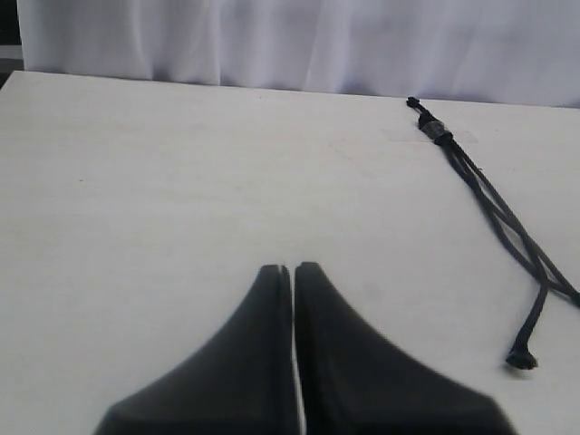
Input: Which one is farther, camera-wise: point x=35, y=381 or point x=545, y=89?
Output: point x=545, y=89
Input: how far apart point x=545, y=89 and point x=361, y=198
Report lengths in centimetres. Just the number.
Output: 47.3
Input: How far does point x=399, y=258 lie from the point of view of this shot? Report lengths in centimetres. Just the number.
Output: 44.2
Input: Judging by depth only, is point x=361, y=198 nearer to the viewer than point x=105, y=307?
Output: no
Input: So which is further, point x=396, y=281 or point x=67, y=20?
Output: point x=67, y=20
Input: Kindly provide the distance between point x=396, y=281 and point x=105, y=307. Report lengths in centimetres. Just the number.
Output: 25.3
